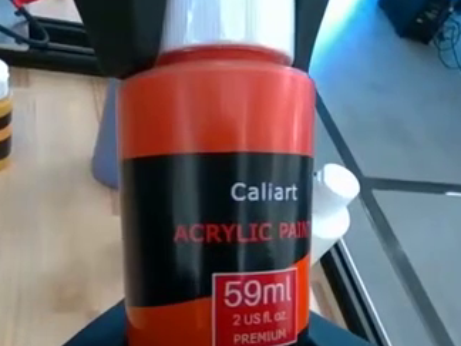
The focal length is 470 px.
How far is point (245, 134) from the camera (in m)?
0.07
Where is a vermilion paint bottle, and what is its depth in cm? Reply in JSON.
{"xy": [218, 107], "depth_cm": 6.6}
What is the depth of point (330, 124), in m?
2.18
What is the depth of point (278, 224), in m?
0.07
